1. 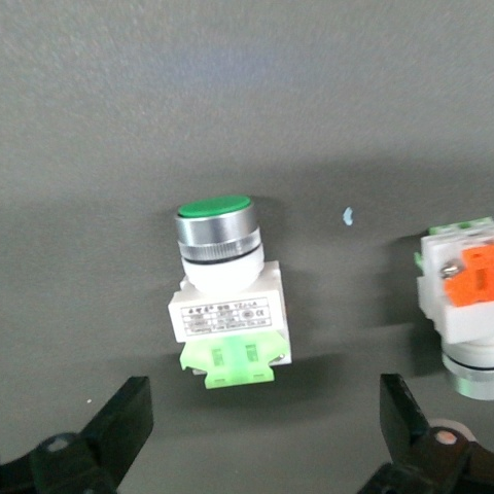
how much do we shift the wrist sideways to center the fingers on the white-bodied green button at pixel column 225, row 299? Left: 0.012 meters
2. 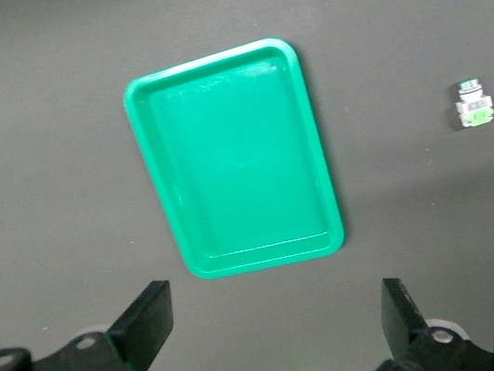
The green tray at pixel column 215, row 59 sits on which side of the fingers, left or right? Left
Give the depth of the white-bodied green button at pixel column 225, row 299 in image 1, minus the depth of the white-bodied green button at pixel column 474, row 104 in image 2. -0.351 meters
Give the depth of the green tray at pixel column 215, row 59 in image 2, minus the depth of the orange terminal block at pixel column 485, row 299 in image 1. 0.372 meters
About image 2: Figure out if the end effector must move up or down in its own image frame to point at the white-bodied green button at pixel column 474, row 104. Up
